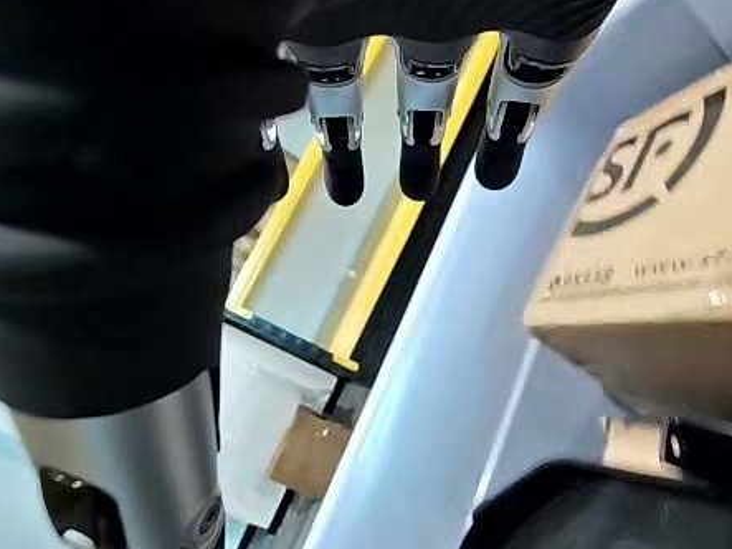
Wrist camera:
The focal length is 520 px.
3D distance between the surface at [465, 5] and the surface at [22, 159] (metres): 0.06
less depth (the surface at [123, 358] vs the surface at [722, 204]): surface at [123, 358]
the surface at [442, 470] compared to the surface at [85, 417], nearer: surface at [85, 417]
